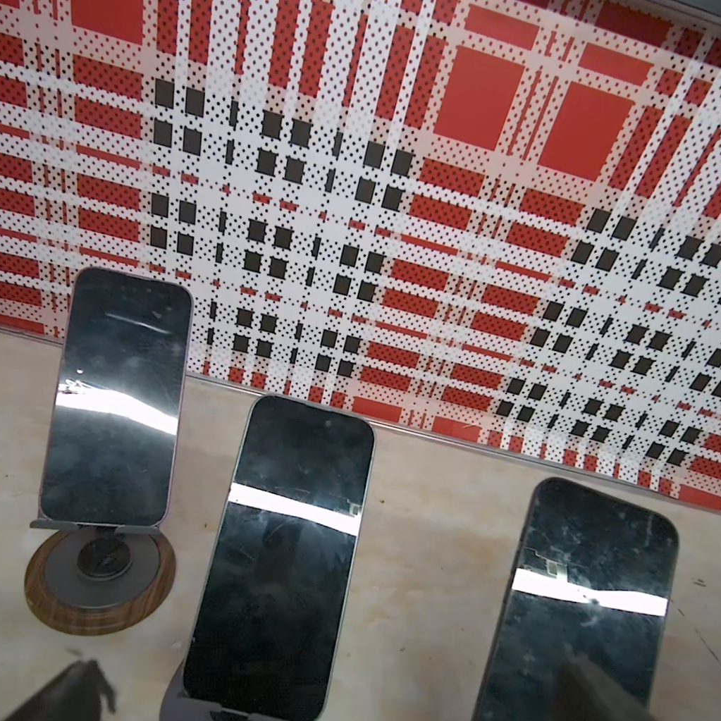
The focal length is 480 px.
- Depth of the phone at (273, 603) from the viewer? Answer in centimeters. Spell it out.
- Twenty-four centimetres.
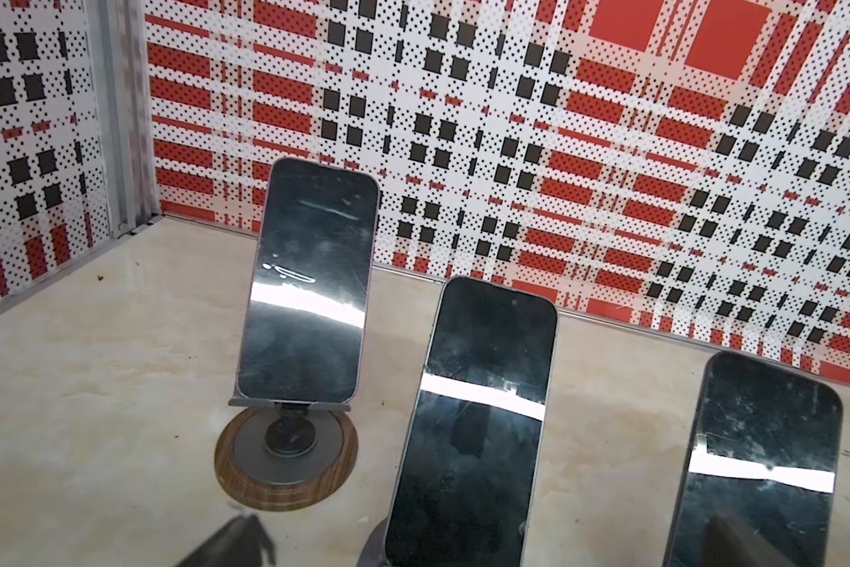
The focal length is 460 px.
- Depth of the scratched phone at (301, 348) from the viewer? Answer in centimeters. Spell it out.
- Twenty-nine centimetres.
